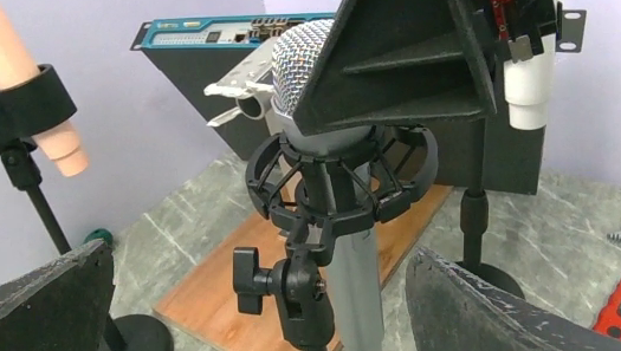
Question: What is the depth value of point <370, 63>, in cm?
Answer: ~18.3 centimeters.

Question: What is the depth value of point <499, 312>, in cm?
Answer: ~9.5 centimeters.

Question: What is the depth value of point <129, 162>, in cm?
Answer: ~74.0 centimeters.

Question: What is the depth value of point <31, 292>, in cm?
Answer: ~9.8 centimeters.

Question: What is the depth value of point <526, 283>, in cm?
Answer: ~56.7 centimeters.

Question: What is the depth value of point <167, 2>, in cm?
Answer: ~73.3 centimeters.

